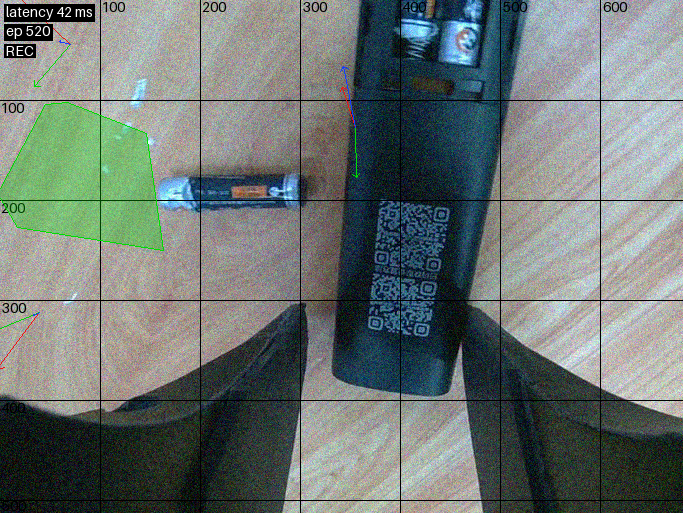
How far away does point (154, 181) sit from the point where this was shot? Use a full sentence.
In this image, the depth of point (154, 181) is roughly 147 mm.
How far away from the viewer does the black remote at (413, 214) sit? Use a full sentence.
In this image, the depth of the black remote at (413, 214) is roughly 120 mm.
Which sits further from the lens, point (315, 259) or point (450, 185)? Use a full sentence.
Between point (450, 185) and point (315, 259), the more distant from the lens is point (315, 259).
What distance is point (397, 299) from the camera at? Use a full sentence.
From the lens, point (397, 299) is about 130 mm away.
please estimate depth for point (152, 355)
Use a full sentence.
Point (152, 355) has a depth from the camera of 176 mm.
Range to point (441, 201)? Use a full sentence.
Point (441, 201) is at a depth of 117 mm.
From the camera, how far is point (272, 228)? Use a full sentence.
The image puts point (272, 228) at a depth of 147 mm.
